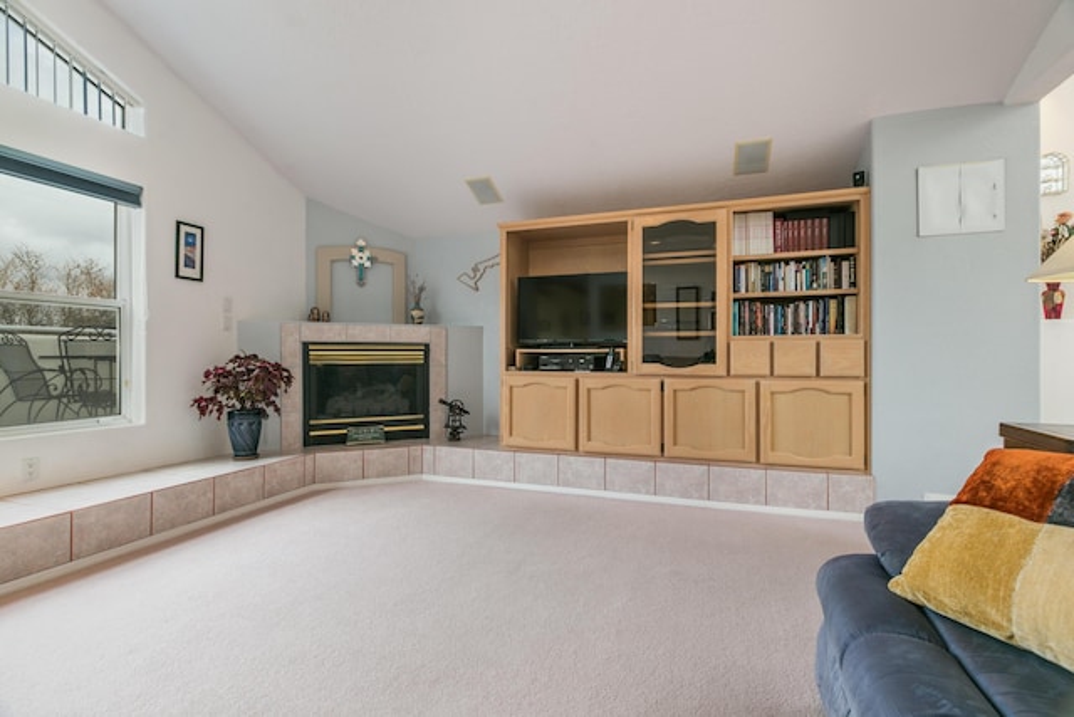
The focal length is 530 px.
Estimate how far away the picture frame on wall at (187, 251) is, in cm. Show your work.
Edges: (190, 222), (188, 280)
Real size ~ 38.0 cm
Size in the image = sqrt((190 - 188)**2 + (280 - 222)**2) = 58 px
Depth = focal length * real size / size in the image = 530 * 38.0 / 58 = 347.2 cm
